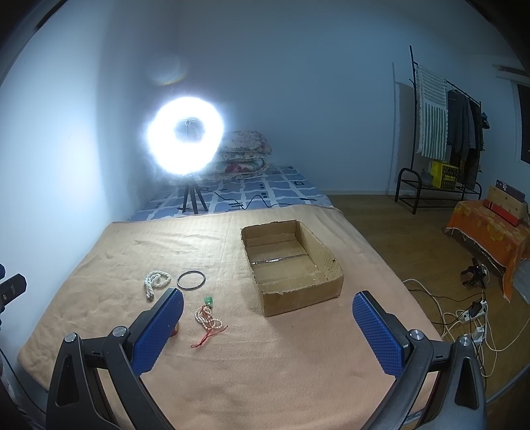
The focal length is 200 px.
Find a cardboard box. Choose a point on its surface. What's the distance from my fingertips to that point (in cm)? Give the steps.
Where the fingertips would meet: pixel (267, 286), depth ≈ 12.9 cm
Cardboard box: pixel (297, 272), depth ≈ 46.6 cm
Ahead = object depth - fingertip depth = 46.6 - 12.9 = 33.7 cm
Right of the fingertips ≈ 7.1 cm
Down from the fingertips ≈ 6.3 cm
Straight-line distance = √(ahead² + right² + down²) = √(33.7² + 7.1² + 6.3²) = 35.0 cm
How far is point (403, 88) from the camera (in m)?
1.452
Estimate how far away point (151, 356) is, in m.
0.066
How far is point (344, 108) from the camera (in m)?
1.586
